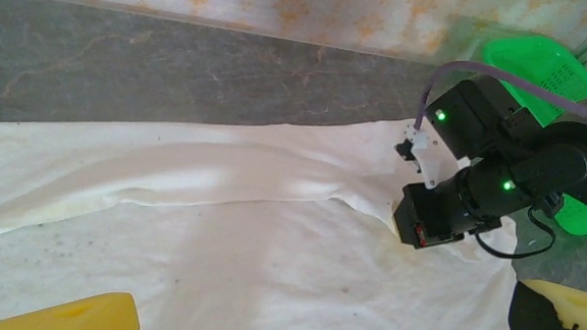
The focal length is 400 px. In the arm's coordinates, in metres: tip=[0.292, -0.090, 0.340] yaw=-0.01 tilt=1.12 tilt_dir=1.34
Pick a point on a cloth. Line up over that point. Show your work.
Cloth: at (248, 238)
Where the gripper would land: below the image
Offset right in the image ≈ 0.049 m
Offset up in the image ≈ 0.155 m
Image right, in the arm's axes = (cos(yaw), sin(yaw)) = (cos(-0.01), sin(-0.01)) = (1.000, -0.010)
Image up, in the arm's axes = (-sin(yaw), cos(yaw)) = (0.010, 1.000)
Move = offset right × image right + offset up × image up = 0.049 × (1.000, -0.010) + 0.155 × (0.010, 1.000) = (0.051, 0.155) m
Goal = tip + move = (0.292, -0.090) + (0.051, 0.155) = (0.343, 0.065) m
Length of the move = √(0.051² + 0.155²) = 0.163 m
Lined up before the move (within 0.02 m)? 0.163 ≥ 0.02, so no
